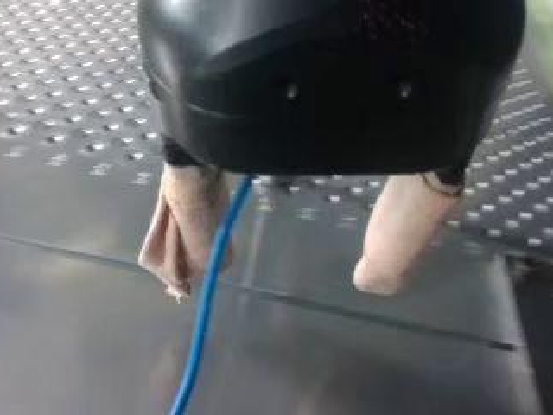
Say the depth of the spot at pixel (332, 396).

17.4 cm

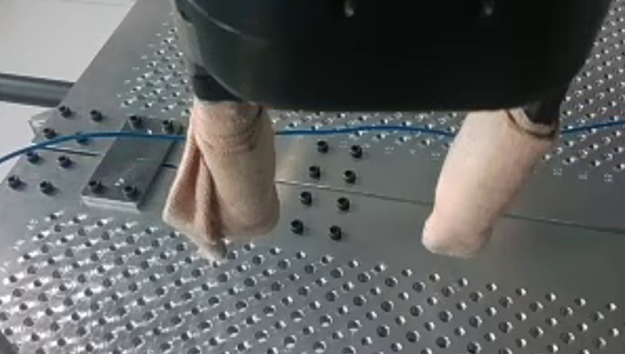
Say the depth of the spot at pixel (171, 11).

70.5 cm

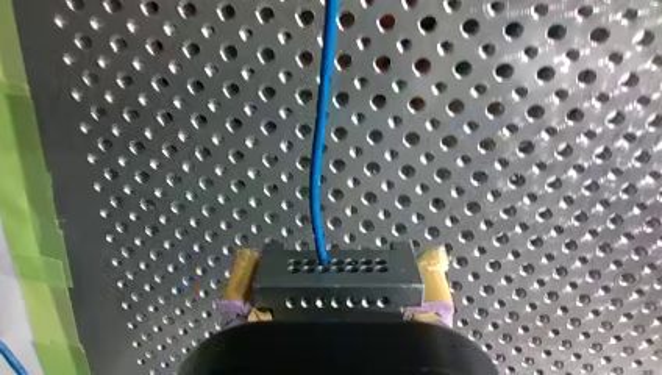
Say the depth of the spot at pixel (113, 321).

35.7 cm

